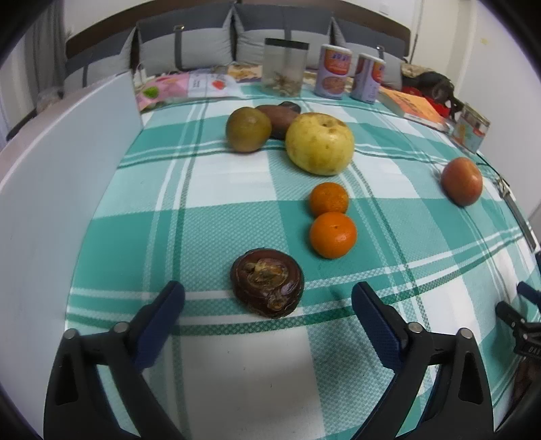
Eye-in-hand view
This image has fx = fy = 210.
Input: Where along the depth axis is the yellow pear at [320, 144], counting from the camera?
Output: 16.6 centimeters.
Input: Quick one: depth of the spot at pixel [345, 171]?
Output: 20.5 centimeters.
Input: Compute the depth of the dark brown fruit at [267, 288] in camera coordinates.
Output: 10.7 centimeters.
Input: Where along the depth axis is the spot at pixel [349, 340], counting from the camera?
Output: 10.7 centimeters.
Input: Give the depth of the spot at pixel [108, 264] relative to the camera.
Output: 12.6 centimeters.
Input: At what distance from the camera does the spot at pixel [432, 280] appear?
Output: 13.1 centimeters.
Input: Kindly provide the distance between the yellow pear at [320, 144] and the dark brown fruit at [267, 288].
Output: 12.6 centimeters.
